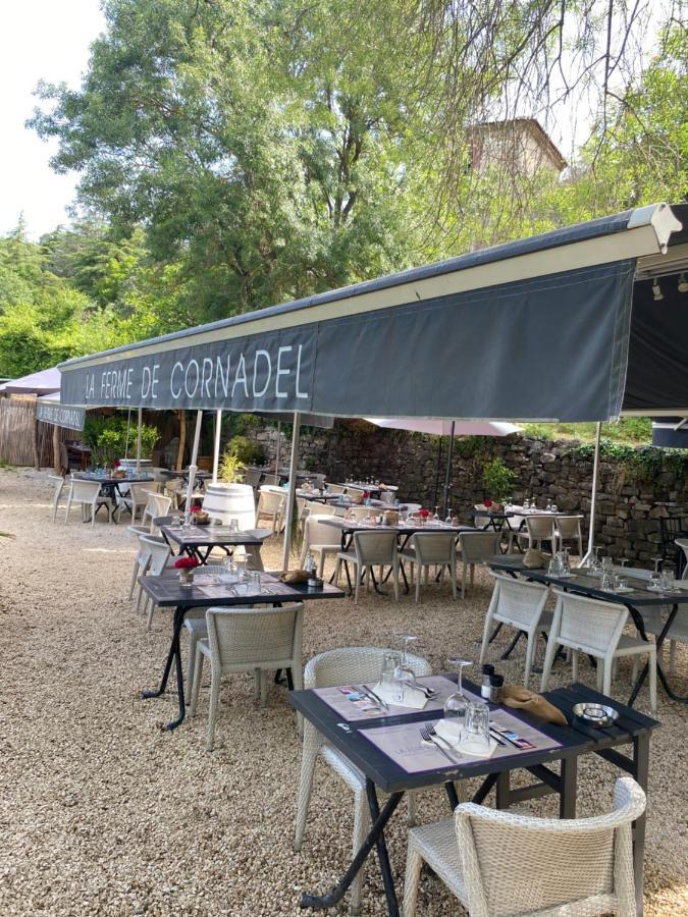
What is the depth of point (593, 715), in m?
2.348
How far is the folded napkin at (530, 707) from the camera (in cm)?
238.9
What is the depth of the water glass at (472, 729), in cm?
210.2
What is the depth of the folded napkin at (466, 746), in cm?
208.6
